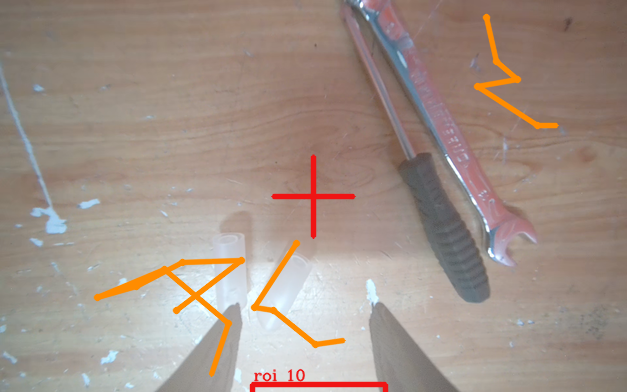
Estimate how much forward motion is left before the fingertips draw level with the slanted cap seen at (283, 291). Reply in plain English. 20 mm from the fingertips.
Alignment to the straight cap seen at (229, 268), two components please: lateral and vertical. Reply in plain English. Move the gripper 36 mm to the left and 7 mm up.
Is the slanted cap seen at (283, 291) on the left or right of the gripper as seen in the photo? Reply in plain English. Going by the photo, left.
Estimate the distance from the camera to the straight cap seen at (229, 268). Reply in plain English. Roughly 108 mm from the viewpoint.
